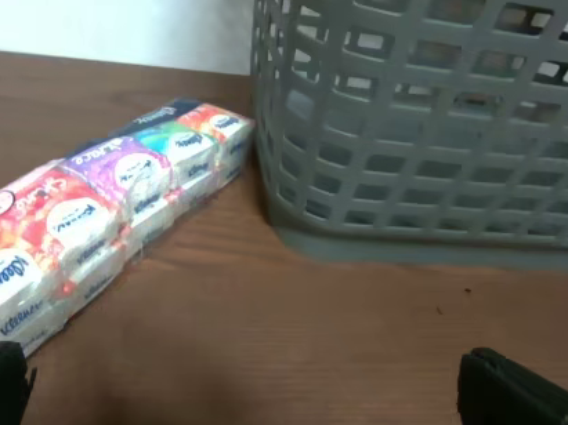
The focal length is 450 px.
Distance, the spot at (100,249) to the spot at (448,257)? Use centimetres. 25.6 centimeters.
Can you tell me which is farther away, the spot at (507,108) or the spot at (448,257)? The spot at (448,257).
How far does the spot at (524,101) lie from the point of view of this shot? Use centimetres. 24.7 centimeters.
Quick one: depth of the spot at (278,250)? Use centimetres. 34.2 centimeters.
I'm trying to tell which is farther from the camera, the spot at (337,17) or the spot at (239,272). The spot at (239,272).
